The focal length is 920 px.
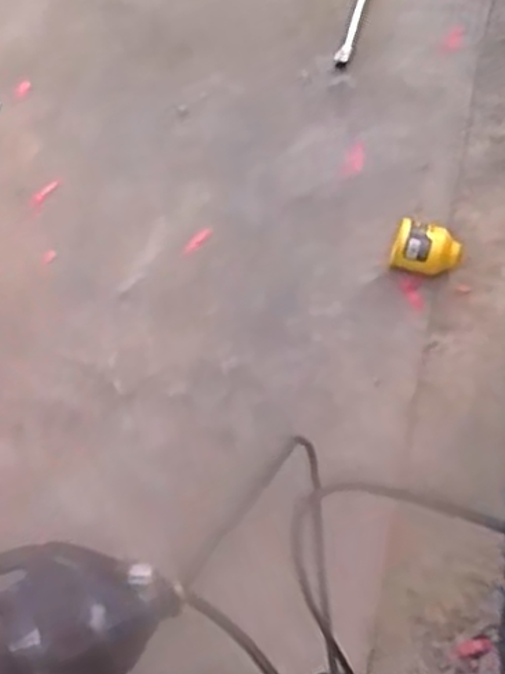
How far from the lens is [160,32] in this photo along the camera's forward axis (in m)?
1.320

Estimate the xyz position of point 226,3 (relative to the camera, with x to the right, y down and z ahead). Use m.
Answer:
(-0.038, -0.482, 1.330)

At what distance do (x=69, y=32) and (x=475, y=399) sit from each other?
764 mm

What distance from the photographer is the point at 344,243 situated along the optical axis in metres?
1.219

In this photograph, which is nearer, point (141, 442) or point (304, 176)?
point (141, 442)

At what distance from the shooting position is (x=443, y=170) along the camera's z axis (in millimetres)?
1255

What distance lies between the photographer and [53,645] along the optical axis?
0.379 metres

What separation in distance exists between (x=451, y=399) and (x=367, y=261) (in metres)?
0.206

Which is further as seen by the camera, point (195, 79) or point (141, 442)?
point (195, 79)

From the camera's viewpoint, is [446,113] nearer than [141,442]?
No

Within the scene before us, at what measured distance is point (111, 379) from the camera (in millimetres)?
1136

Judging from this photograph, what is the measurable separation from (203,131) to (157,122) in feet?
0.213

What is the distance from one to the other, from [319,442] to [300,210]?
1.023 feet

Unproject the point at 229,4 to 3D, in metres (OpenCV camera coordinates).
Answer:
(-0.034, -0.480, 1.330)

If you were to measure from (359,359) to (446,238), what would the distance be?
186mm

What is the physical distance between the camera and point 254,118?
1.290 metres

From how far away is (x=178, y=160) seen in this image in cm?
125.8

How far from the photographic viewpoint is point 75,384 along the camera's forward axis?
1.137 meters

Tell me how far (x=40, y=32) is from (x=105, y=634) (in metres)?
1.126

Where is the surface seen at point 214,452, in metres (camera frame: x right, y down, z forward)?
(-0.047, 0.141, 1.127)

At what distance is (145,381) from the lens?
1138 mm
